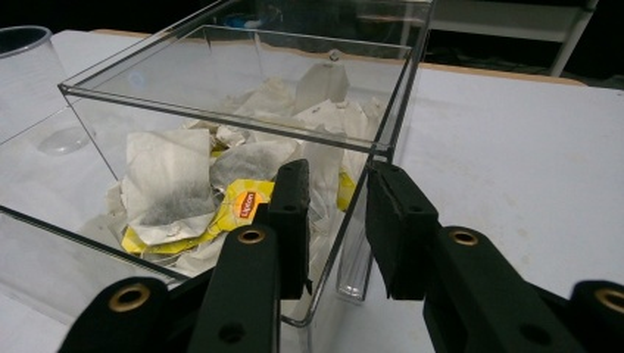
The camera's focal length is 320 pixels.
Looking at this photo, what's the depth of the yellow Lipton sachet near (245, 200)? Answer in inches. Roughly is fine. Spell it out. six inches
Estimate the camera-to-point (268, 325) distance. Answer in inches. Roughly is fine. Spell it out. two inches
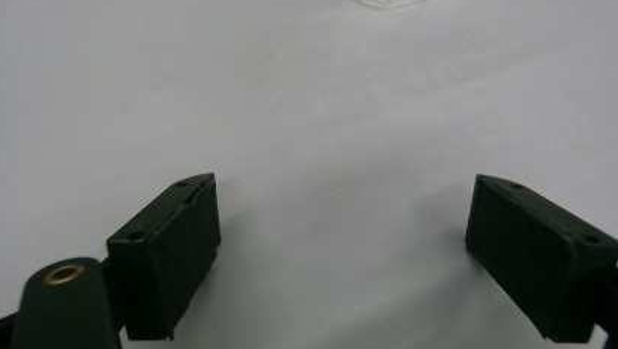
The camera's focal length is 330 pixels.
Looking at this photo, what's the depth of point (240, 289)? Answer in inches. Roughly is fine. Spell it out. four inches
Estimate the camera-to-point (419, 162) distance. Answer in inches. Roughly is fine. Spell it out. five inches
